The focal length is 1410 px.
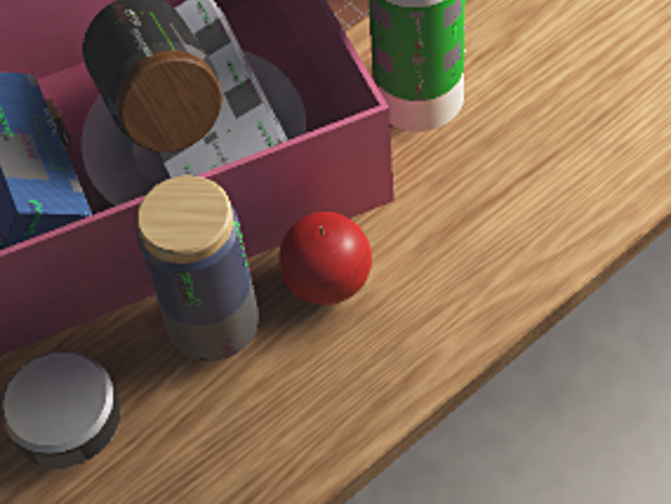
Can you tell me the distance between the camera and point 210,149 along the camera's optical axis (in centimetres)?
110.7

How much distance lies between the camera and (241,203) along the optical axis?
1.07 m

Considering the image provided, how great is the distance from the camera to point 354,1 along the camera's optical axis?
1273mm

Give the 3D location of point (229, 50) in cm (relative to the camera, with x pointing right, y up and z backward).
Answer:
(-8.5, 16.2, -113.8)

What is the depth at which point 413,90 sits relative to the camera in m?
1.14

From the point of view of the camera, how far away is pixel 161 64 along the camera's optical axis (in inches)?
40.08

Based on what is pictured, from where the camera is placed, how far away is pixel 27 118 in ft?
3.60

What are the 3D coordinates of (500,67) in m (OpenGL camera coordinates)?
(0.142, 0.159, -1.220)

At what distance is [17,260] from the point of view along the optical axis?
101.0 centimetres

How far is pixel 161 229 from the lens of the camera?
3.161ft

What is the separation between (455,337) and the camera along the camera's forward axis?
42.38 inches

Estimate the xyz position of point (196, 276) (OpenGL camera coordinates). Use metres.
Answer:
(-0.096, -0.017, -0.973)
